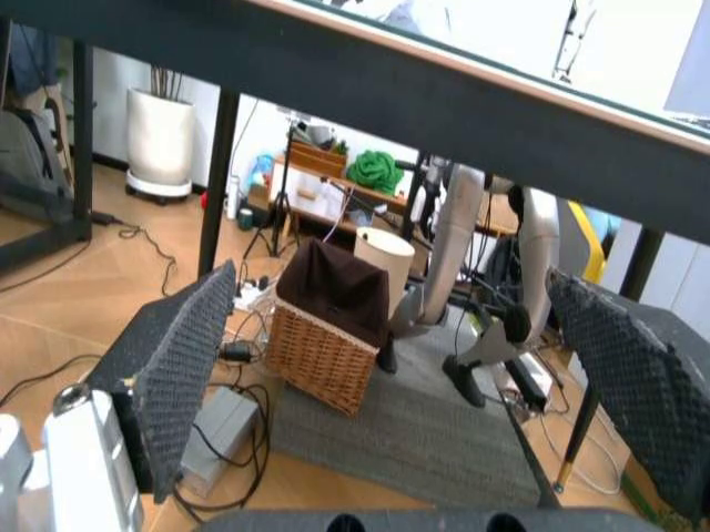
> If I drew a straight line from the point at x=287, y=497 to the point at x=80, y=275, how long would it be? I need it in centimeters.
116.1 cm
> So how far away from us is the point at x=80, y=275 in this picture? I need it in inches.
Its depth is about 56.9 in.
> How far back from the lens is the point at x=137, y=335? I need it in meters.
It's roughly 0.074 m from the lens.
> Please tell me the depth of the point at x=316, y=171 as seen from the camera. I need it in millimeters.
Depth: 2307 mm.
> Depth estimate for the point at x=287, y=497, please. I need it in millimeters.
It's 922 mm away.
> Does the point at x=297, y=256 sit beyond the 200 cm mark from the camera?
No.
